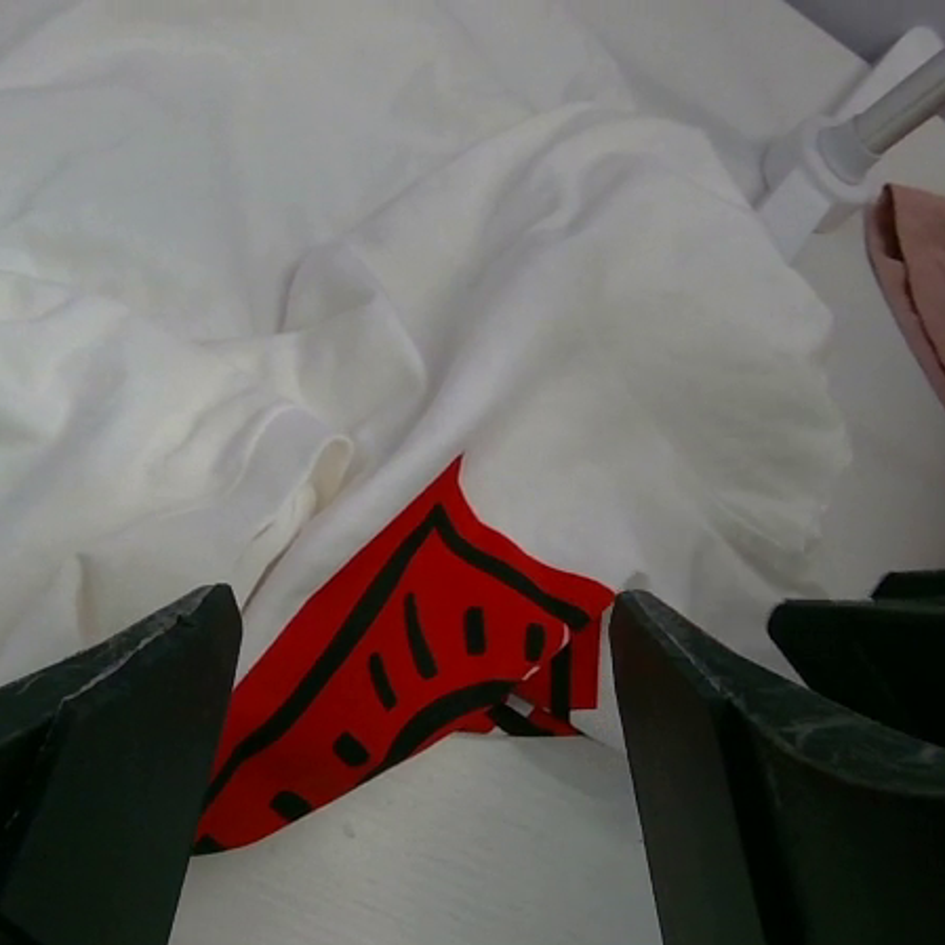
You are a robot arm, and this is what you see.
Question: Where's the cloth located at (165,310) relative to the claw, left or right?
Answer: left

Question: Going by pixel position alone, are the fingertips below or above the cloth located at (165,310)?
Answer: below

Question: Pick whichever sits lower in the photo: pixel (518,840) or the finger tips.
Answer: pixel (518,840)

